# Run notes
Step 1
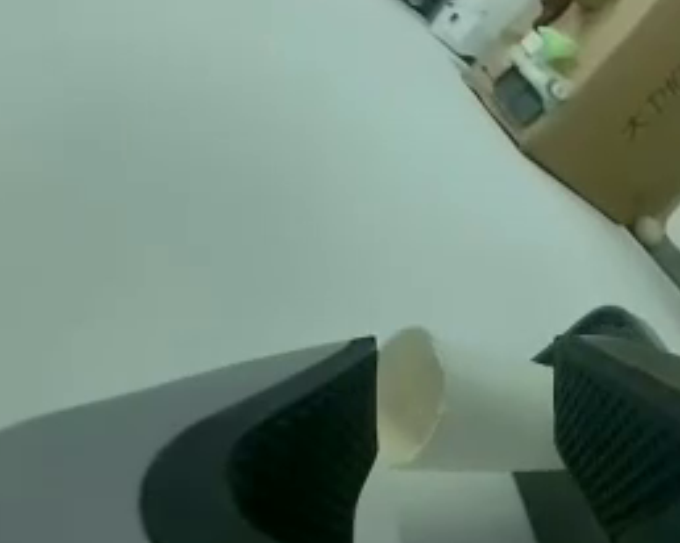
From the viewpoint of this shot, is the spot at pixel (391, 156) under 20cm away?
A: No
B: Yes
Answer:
A
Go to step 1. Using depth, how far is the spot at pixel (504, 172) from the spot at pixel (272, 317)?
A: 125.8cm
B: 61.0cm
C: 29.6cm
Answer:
B
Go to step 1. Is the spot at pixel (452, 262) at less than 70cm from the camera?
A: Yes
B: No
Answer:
A
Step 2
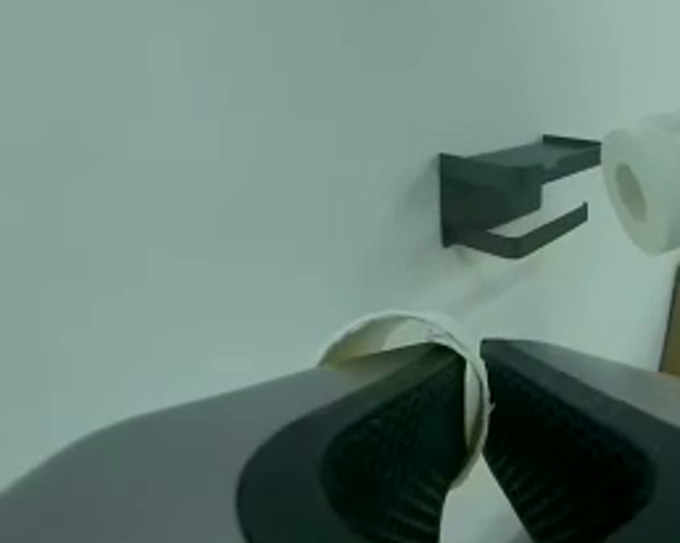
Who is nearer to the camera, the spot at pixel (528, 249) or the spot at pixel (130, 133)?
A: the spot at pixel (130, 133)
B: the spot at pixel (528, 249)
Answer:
A
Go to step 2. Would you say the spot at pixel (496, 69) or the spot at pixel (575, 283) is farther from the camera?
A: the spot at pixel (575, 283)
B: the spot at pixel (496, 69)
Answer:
A
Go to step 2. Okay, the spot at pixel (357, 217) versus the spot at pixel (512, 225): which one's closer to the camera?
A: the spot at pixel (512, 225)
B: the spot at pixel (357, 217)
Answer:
B
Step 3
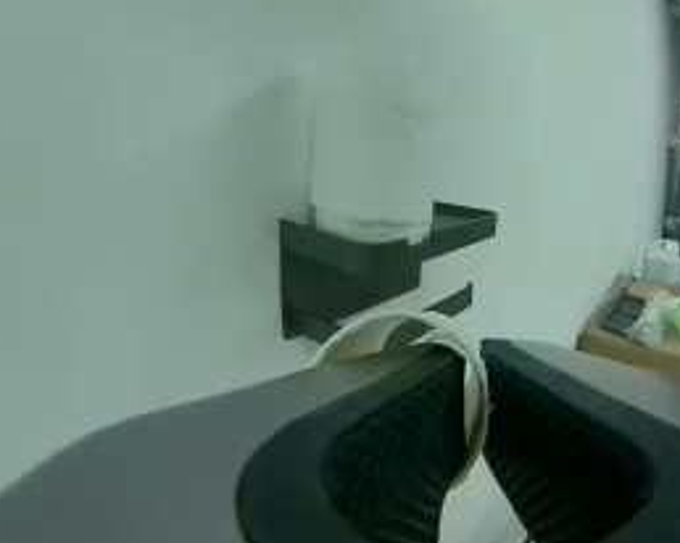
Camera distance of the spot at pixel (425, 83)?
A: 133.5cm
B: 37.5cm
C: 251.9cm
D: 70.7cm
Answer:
B
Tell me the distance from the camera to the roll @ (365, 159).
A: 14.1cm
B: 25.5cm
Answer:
B
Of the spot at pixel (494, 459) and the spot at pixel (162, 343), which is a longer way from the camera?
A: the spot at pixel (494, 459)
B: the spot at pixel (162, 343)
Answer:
B
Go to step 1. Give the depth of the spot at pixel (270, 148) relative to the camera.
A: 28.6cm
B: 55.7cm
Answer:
A
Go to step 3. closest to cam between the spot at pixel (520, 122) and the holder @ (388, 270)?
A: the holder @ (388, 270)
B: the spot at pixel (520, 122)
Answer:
A
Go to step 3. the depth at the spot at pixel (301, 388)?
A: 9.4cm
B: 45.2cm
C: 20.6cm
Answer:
A
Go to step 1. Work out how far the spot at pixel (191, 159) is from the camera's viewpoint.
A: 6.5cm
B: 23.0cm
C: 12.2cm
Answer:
B
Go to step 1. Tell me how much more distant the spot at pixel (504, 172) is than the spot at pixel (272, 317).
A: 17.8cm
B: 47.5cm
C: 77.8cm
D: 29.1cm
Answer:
B
